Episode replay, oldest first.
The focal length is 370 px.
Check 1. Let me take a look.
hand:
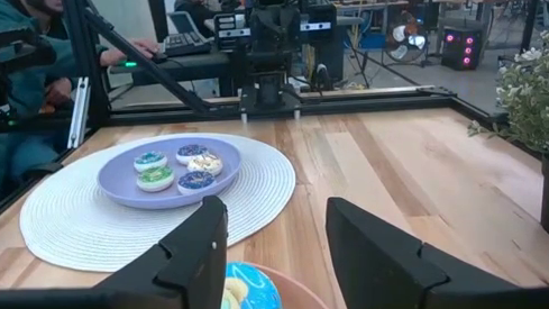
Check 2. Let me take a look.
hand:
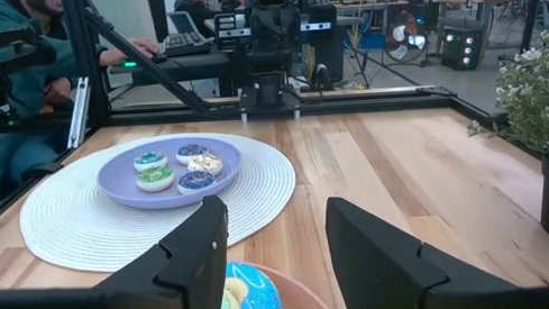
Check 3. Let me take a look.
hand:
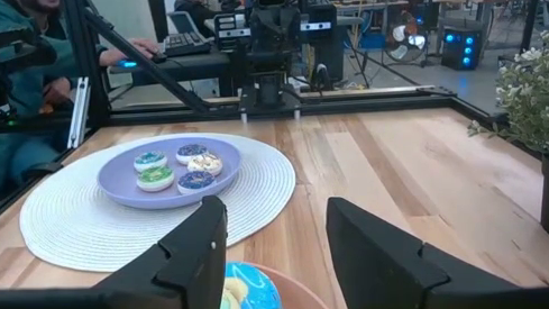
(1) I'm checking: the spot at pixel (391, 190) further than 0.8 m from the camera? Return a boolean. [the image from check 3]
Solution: False
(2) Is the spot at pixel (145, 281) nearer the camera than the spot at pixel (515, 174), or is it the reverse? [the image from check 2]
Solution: The spot at pixel (145, 281).
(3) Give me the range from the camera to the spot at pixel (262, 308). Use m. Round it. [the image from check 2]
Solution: Roughly 0.25 m from the viewpoint.
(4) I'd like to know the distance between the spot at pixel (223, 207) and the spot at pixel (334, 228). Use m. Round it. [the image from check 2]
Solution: About 0.03 m apart.
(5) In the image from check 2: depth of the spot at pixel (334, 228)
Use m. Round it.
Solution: It's roughly 0.10 m from the lens.
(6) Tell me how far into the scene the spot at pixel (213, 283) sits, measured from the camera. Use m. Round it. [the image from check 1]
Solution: Its depth is about 0.08 m.
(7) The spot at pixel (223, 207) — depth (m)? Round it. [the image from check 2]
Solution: Close to 0.10 m.
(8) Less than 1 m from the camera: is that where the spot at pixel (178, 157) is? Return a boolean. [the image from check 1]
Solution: True
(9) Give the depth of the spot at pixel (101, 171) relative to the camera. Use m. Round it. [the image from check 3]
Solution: Its depth is about 0.47 m.
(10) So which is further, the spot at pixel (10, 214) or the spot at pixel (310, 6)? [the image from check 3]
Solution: Probably the spot at pixel (310, 6).
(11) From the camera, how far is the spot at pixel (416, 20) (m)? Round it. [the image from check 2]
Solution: Roughly 3.75 m from the viewpoint.
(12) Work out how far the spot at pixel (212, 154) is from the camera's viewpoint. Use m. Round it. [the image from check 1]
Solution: It's 0.54 m away.
